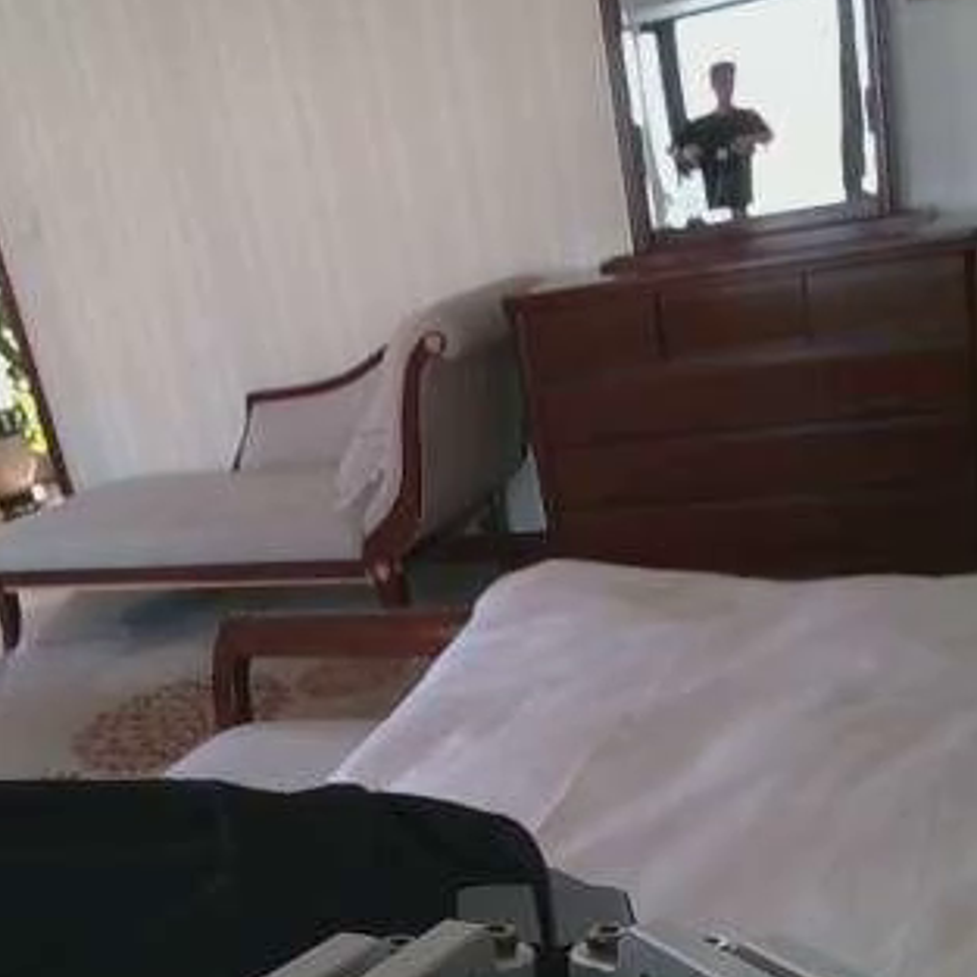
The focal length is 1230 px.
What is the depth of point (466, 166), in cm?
346.5
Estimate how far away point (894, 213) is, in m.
3.033
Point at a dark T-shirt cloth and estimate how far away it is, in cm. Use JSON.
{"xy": [728, 166], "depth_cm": 316.2}
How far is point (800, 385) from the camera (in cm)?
287.2
